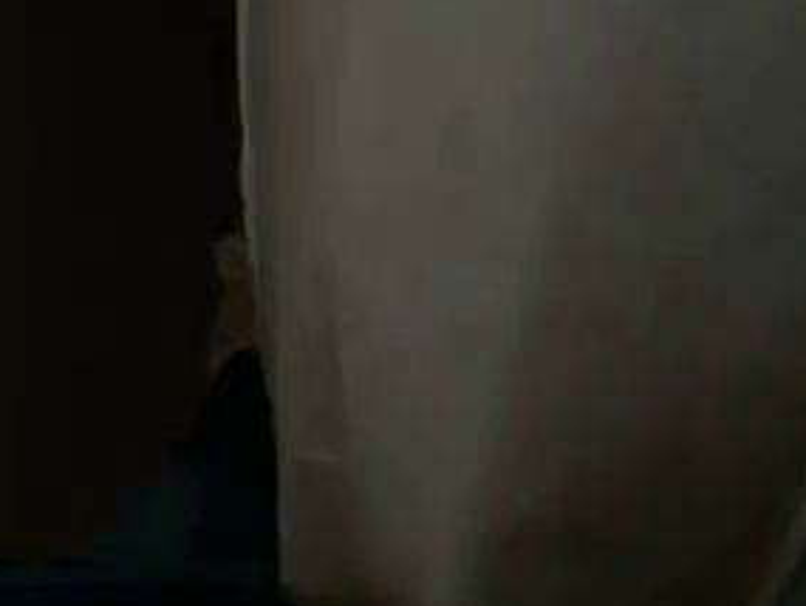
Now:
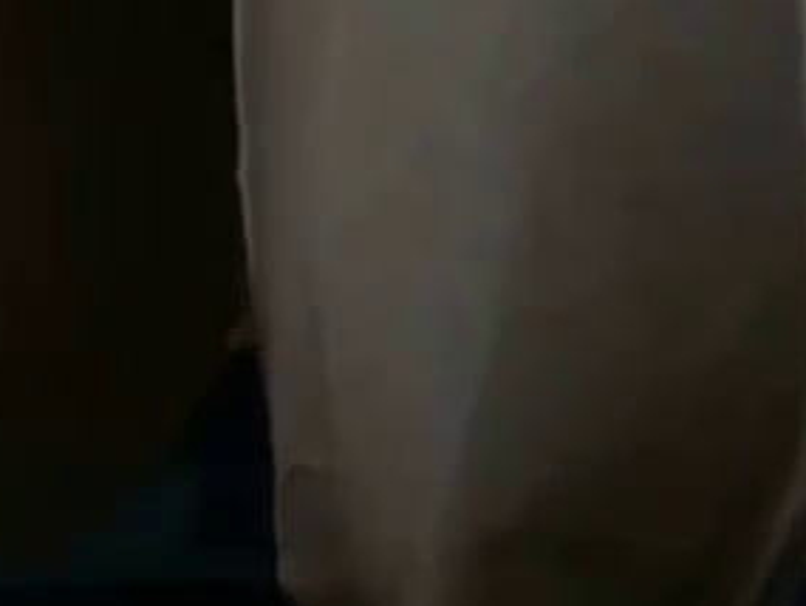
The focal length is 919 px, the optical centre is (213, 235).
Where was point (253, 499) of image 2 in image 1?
on the gripper
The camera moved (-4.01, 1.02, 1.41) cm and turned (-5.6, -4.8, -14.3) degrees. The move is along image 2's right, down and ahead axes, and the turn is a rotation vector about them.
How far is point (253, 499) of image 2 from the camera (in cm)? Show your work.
Same point in image 1: it moves with the camera, so can't triangulate
Depth by eye ≈ 6.8 cm
